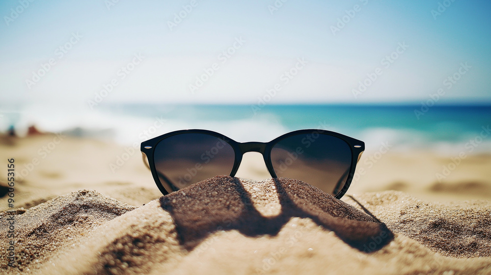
The range from the camera to the sunglasses frame is 19.4 centimetres.
The estimated depth of the sunglasses bridge from the camera is 19.4 centimetres.
The distance between the camera and the sunglasses located at (278, 156) comes out to 19.6 centimetres.
The real-world distance between the sunglasses bridge located at (252, 147) and the sunglasses' left lens located at (192, 158) is approximately 4.0 centimetres.
The camera depth at the sunglasses' left lens located at (192, 158) is 18.9 centimetres.
